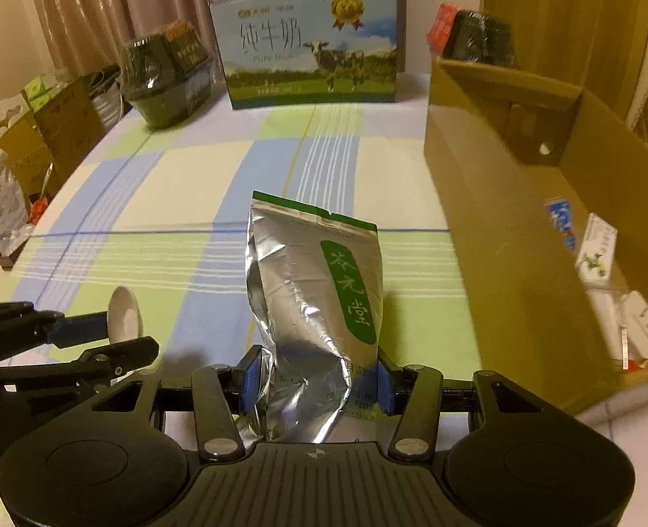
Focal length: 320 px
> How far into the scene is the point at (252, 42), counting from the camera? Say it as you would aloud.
sixteen inches
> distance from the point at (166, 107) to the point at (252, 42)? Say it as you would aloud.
seven inches
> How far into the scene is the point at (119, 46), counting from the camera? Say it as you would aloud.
forty-two inches
